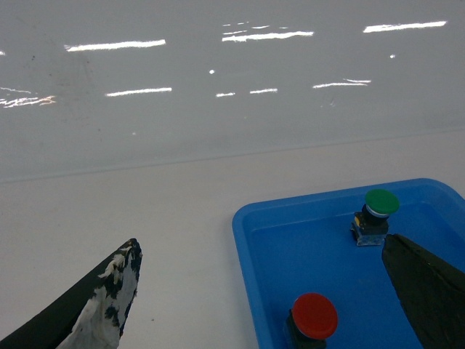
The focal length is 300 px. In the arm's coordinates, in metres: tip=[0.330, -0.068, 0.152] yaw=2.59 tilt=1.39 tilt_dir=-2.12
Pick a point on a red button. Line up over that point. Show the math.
Red button: at (314, 316)
Spot straight below the gripper: below the picture
Error right in the picture ≈ 0.053 m
Error up in the picture ≈ 0.053 m
Picture right, in the arm's axes = (cos(yaw), sin(yaw)) = (cos(2.59), sin(2.59)) = (-0.852, 0.524)
Picture up, in the arm's axes = (-sin(yaw), cos(yaw)) = (-0.524, -0.852)
Move = error right × picture right + error up × picture up = 0.053 × (-0.852, 0.524) + 0.053 × (-0.524, -0.852) = (-0.073, -0.017) m
Goal = tip + move = (0.330, -0.068) + (-0.073, -0.017) = (0.257, -0.085) m
Distance to move = √((-0.073)² + (-0.017)²) = 0.075 m
Already lined up (within 0.02 m)? 0.075 ≥ 0.02, so no
